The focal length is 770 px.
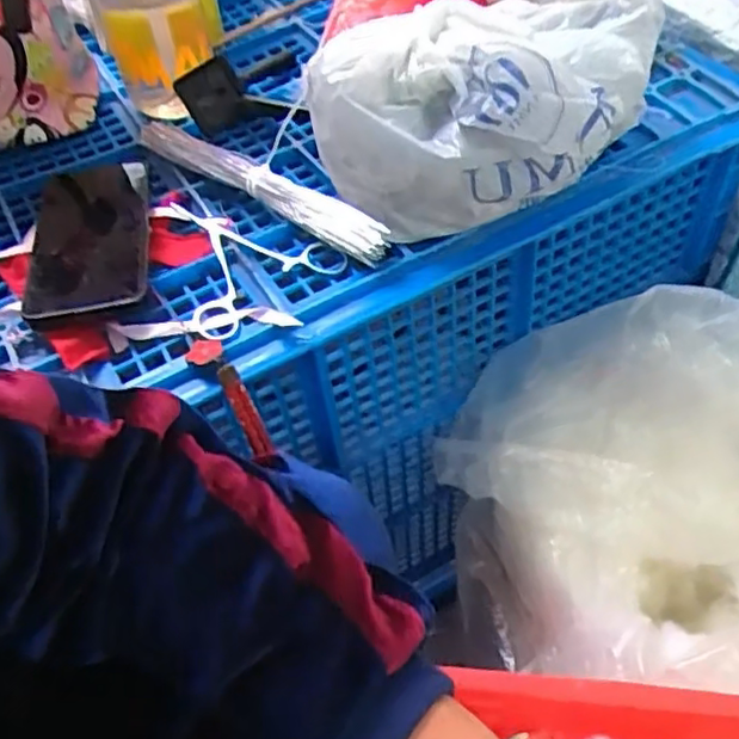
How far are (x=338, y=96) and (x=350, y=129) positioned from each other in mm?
21

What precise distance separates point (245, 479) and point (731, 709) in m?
0.30

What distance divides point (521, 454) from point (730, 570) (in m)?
0.20

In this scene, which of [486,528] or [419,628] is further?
[486,528]

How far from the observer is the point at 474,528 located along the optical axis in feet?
1.94

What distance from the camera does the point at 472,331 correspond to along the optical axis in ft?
1.93

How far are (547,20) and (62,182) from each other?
394 mm

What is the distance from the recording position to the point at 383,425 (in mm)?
601

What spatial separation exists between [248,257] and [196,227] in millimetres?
54

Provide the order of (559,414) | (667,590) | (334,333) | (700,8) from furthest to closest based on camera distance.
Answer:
(700,8) > (667,590) > (559,414) > (334,333)

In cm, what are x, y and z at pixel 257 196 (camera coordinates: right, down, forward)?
(-8.1, -12.5, 55.5)

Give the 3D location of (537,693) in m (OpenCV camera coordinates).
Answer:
(0.095, 0.183, 0.429)

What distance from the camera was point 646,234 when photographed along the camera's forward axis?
0.63 metres

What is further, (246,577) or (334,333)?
(334,333)

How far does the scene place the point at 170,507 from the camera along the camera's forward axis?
318mm

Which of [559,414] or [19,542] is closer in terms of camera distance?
[19,542]

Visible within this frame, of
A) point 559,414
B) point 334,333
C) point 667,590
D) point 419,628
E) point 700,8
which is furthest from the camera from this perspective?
point 700,8

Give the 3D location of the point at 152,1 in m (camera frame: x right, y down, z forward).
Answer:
(-0.174, -0.294, 0.621)

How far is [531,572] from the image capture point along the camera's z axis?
0.56m

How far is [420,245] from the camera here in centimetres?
51.4

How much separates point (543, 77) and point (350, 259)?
0.16 m

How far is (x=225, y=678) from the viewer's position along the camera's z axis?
30.2 centimetres

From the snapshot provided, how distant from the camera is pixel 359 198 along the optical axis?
50.8 cm
